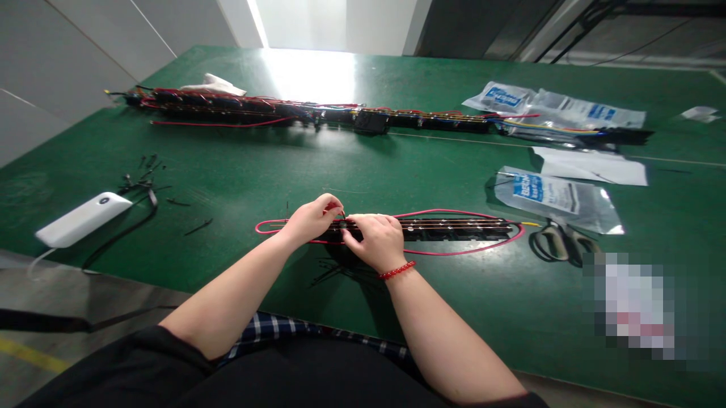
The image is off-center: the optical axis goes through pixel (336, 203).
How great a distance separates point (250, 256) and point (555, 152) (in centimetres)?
76.1

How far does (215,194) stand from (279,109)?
1.196 feet

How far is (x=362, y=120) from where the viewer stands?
51.0cm

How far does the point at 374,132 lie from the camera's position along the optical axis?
52.8 cm

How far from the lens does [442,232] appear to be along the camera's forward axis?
13.60 inches

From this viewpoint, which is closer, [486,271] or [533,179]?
[486,271]

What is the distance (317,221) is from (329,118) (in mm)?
487

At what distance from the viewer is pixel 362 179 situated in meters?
0.444

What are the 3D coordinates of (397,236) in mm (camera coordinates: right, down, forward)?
(102, 74, 306)

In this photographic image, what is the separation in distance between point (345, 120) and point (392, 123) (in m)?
0.153

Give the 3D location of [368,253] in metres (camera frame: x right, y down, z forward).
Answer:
(0.051, 0.107, 0.289)

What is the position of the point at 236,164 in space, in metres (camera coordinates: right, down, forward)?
(-0.272, -0.141, 0.492)

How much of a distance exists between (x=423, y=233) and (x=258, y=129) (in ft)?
1.981

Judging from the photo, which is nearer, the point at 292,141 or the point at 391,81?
the point at 292,141

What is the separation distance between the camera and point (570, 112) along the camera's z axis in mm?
522

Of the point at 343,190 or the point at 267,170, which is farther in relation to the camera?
the point at 267,170

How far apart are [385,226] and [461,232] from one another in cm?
16.0

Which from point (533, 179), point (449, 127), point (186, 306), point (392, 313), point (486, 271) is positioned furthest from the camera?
point (449, 127)

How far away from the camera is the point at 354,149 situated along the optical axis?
1.643ft

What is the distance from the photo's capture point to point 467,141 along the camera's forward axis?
0.505 metres

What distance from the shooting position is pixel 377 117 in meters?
0.502

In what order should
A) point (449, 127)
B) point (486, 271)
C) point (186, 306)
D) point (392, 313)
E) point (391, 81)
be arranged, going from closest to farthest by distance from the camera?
point (186, 306), point (392, 313), point (486, 271), point (449, 127), point (391, 81)

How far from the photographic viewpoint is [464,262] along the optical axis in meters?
0.334
